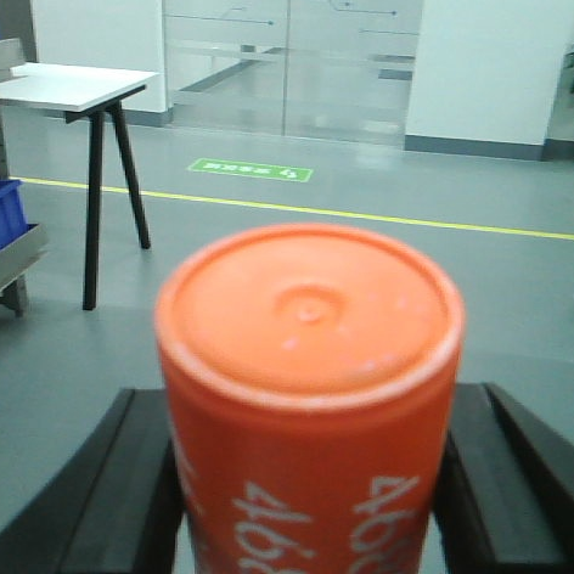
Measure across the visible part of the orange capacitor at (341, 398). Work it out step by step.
Physical size ≈ 3.7 cm
Edges: (169, 398), (450, 398)
Size in the image = 450 - 169 = 281 px
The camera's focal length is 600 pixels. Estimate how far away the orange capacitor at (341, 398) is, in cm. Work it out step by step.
Distance = focal length × physical size / size in the image = 600 × 3.7 / 281 = 7.9 cm
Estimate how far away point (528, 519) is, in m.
0.08
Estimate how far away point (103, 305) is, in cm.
217.3
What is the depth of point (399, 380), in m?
0.07
